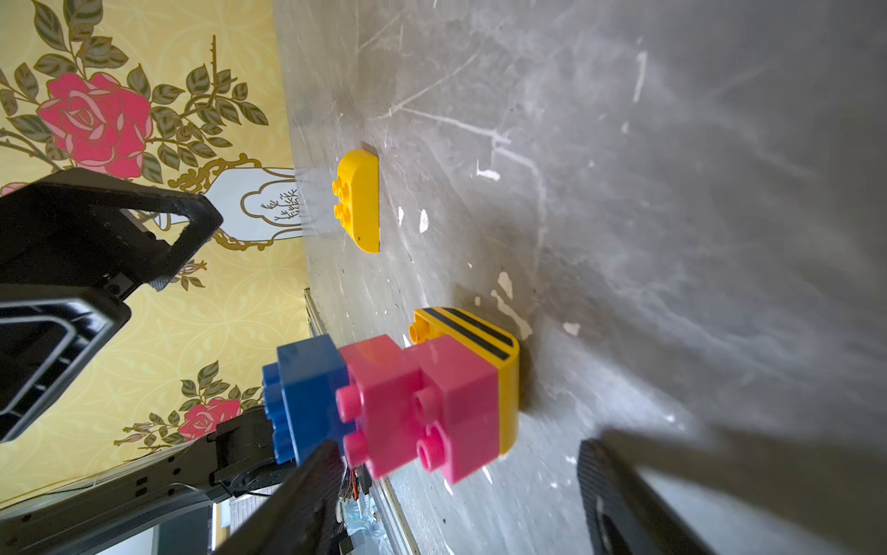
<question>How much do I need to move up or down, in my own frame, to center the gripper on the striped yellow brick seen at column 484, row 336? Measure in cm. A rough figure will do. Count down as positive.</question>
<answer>-2</answer>
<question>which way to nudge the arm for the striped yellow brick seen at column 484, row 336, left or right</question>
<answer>right</answer>
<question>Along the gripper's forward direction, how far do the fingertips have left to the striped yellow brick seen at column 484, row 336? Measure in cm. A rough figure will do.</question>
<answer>3</answer>
